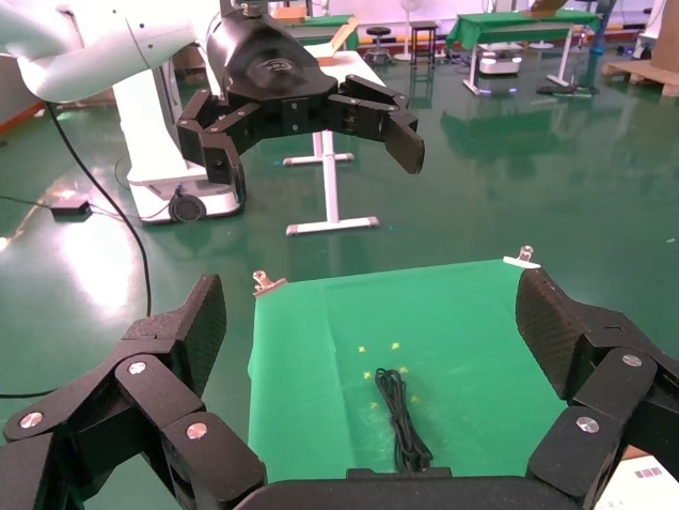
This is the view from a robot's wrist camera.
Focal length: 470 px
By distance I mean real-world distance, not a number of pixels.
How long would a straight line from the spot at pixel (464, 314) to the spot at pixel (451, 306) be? That's roughly 3.3 centimetres.
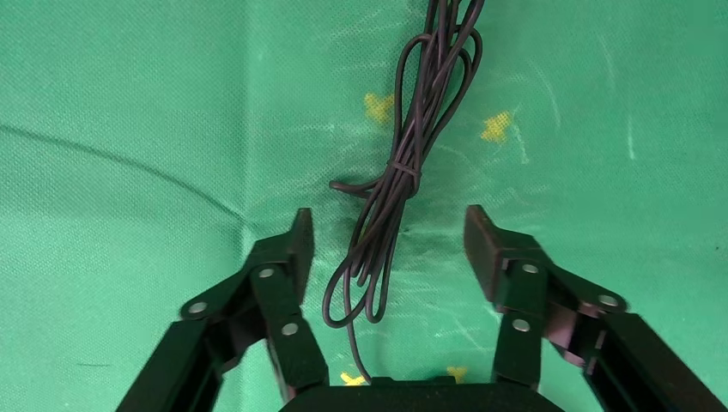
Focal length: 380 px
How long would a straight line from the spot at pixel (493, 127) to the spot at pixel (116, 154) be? That's roughly 16.4 centimetres.
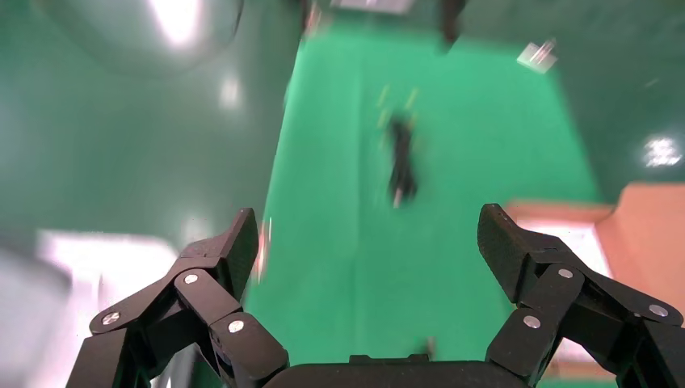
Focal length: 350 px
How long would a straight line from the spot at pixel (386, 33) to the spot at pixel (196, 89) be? That's roughly 39.8 centimetres.
